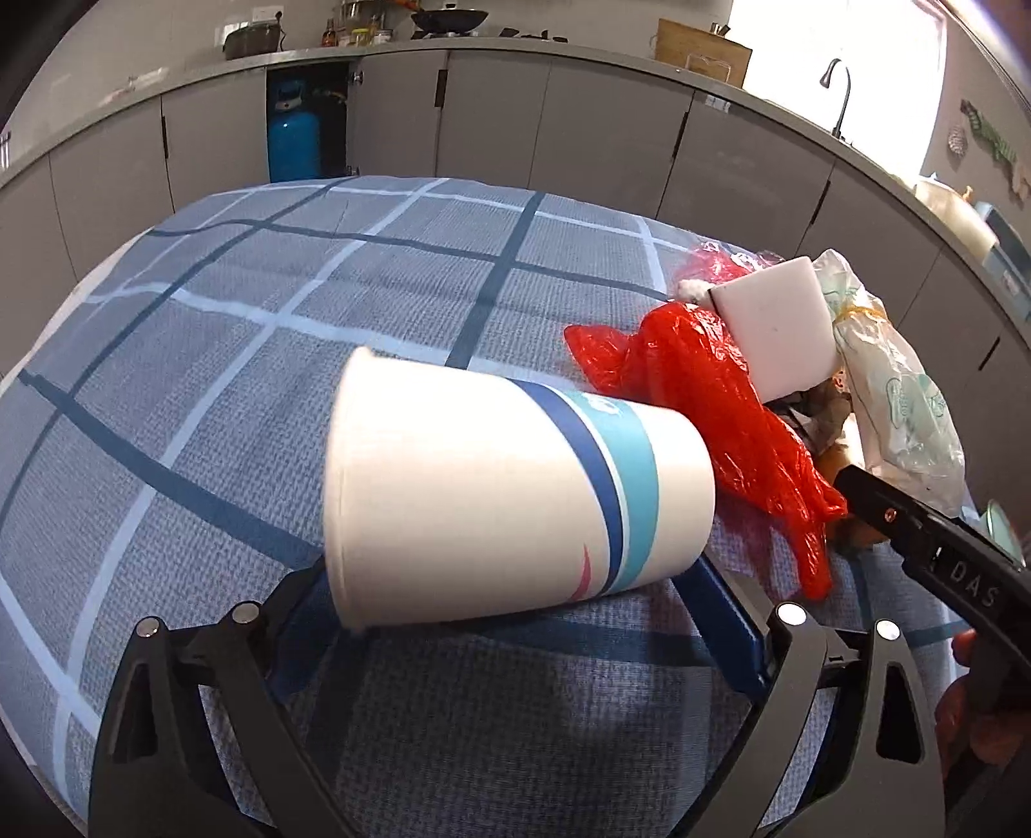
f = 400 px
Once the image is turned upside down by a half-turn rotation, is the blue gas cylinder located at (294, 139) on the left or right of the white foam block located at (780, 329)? right
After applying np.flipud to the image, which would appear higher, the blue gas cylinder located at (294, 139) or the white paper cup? the white paper cup
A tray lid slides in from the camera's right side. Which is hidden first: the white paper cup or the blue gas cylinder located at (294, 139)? the white paper cup
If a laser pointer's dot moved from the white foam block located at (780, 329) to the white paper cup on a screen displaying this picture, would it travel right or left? left
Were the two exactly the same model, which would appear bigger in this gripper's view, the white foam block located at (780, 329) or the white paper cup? the white paper cup
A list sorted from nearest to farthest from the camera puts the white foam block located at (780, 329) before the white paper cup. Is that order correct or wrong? wrong
